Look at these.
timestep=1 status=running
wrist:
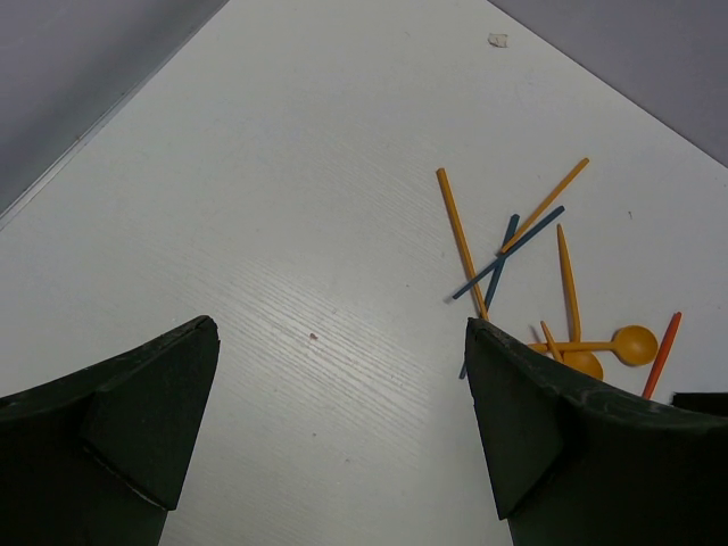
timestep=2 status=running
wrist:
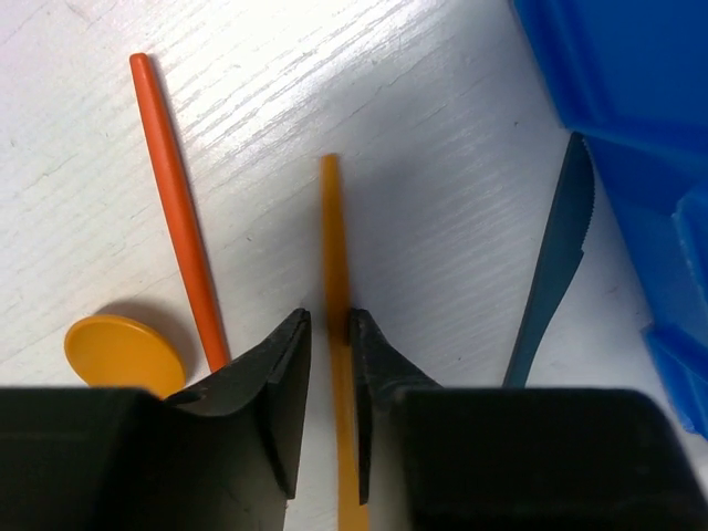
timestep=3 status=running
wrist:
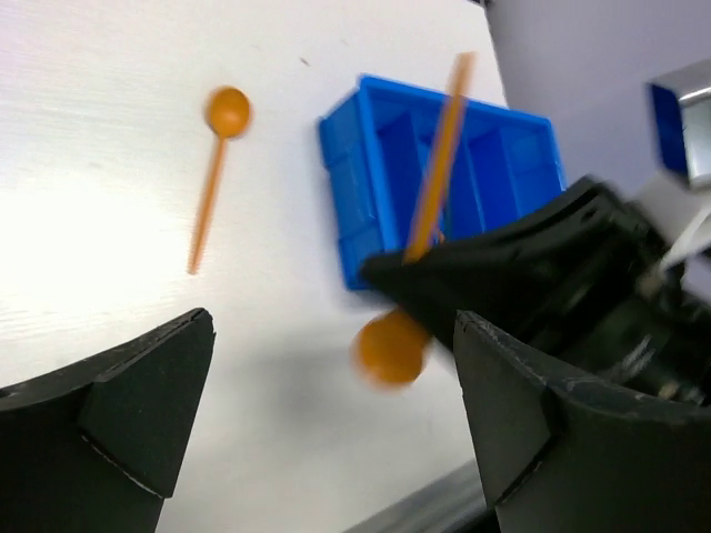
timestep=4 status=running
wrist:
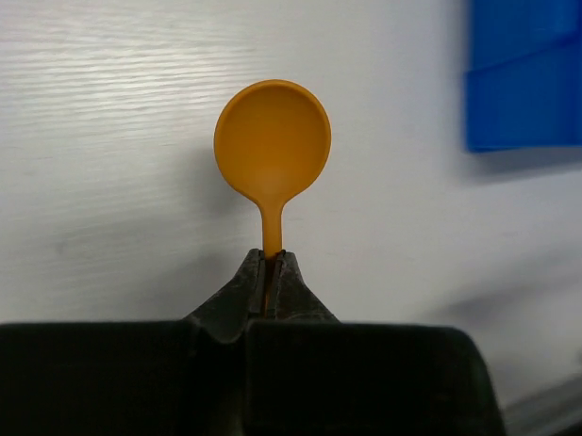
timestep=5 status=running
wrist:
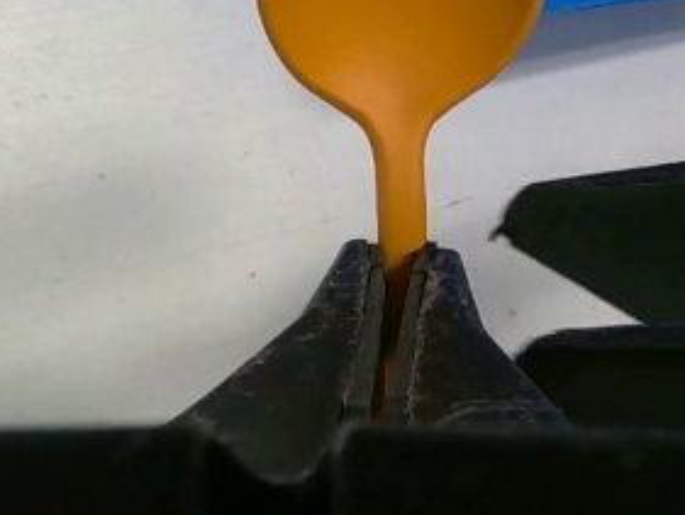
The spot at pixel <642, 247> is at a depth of 19.0 cm.
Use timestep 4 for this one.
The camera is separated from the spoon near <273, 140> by 13.5 cm.
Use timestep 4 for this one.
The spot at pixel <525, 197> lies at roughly 29.2 cm from the camera.
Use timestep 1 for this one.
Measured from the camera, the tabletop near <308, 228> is 41.1 cm away.
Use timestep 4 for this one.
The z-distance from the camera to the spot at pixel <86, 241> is 18.0 cm.
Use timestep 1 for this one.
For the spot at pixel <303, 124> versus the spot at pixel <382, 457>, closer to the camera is the spot at pixel <382, 457>.
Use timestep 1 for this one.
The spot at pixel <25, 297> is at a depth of 33.3 cm.
